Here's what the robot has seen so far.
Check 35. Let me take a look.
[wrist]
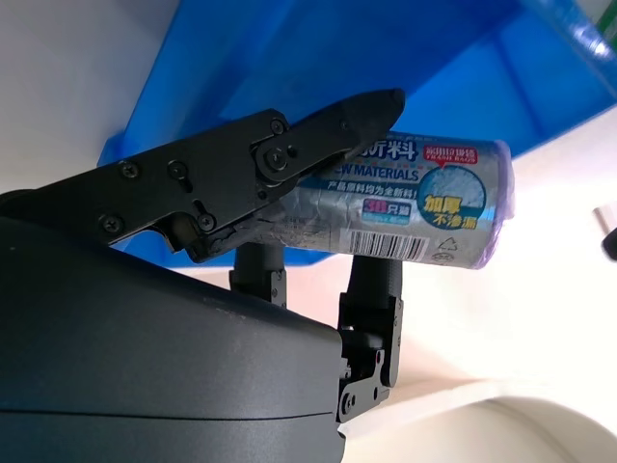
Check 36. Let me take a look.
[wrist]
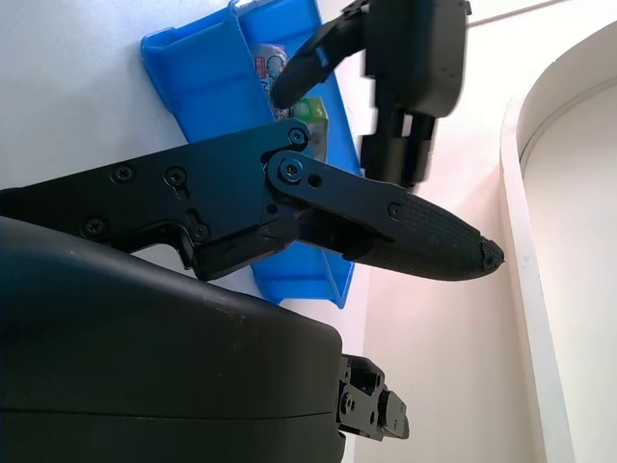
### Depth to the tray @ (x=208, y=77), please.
8.5 inches

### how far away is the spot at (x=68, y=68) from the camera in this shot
7.1 inches

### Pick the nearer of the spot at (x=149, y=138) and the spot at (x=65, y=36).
the spot at (x=65, y=36)

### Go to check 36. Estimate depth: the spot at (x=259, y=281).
12.3 inches

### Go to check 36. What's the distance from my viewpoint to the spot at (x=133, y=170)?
2.8 inches

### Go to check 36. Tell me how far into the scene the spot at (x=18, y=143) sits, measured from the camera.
6.3 inches

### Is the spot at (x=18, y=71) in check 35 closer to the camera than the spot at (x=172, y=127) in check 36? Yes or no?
yes

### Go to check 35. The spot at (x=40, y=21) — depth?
6.0 inches

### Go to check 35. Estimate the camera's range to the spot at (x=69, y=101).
7.5 inches

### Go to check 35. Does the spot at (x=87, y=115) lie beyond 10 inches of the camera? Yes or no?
no

